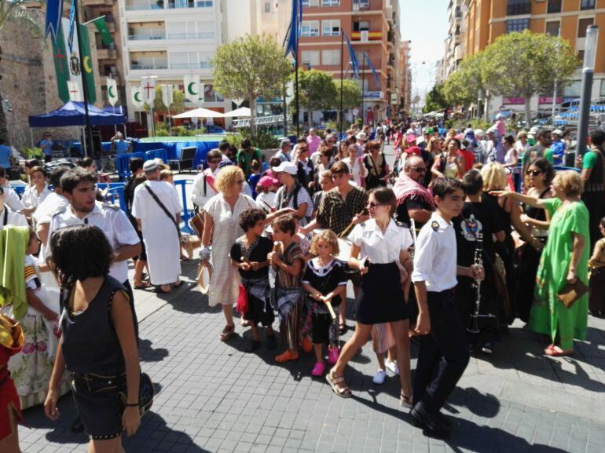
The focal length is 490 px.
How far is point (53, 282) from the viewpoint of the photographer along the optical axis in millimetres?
4578

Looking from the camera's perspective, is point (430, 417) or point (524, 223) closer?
point (430, 417)

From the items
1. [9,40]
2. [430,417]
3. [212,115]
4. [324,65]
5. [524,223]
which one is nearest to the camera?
[430,417]

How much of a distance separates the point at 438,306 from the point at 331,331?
1.25m

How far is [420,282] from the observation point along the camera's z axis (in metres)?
3.35

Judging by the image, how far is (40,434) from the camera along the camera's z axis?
3.63 m

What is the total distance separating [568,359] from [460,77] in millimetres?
43149

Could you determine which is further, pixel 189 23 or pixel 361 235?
pixel 189 23

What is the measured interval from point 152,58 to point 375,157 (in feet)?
177

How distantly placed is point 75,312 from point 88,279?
0.19 meters

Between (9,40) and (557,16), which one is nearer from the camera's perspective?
(9,40)

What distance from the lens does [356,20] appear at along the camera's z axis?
64.7 m

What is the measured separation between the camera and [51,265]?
254cm

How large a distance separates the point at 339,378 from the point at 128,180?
15.3ft

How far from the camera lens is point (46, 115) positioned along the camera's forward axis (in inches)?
675

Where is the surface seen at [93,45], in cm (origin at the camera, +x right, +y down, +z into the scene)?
(-1610, -1396, 3741)

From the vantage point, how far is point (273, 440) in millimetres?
3496

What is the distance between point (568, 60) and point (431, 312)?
37948 millimetres

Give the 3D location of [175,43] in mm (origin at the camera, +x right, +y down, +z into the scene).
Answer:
(-14529, -20961, 55688)

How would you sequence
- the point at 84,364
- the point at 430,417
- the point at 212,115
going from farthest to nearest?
1. the point at 212,115
2. the point at 430,417
3. the point at 84,364

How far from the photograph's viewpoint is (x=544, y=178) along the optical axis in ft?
16.5

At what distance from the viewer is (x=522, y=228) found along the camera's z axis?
486cm

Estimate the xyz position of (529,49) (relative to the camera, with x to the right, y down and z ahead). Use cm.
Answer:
(1576, -1235, 3381)
